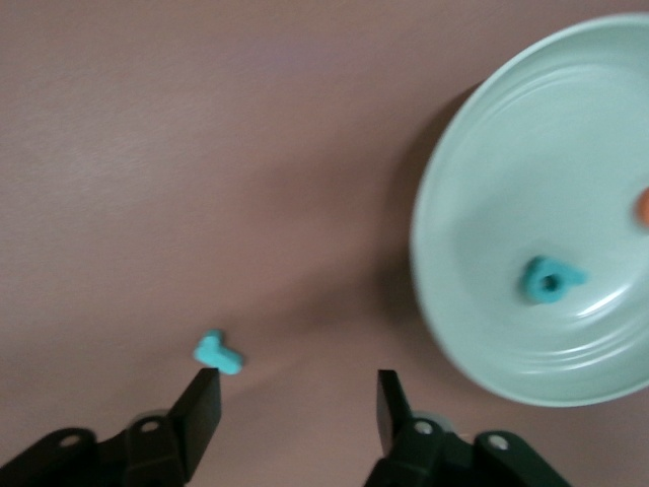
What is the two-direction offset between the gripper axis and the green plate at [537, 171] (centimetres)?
12.4 centimetres to the right and 9.3 centimetres up

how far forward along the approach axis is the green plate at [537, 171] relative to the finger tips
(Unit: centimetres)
5.5 centimetres

